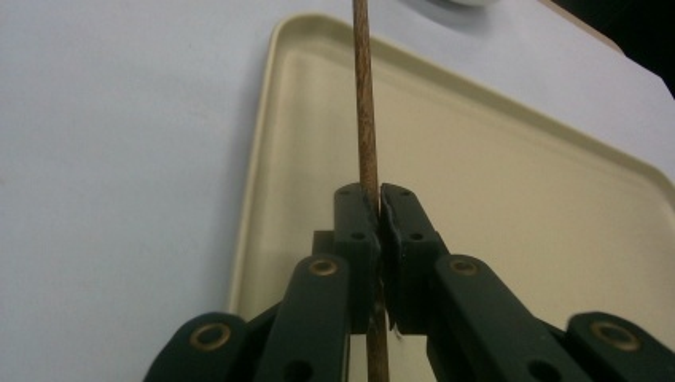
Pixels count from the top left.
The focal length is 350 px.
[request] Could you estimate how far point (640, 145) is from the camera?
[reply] The range from the camera to point (640, 145) is 36.1 centimetres.
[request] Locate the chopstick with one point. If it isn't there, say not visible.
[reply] (363, 120)
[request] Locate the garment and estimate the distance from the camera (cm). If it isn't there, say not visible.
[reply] not visible
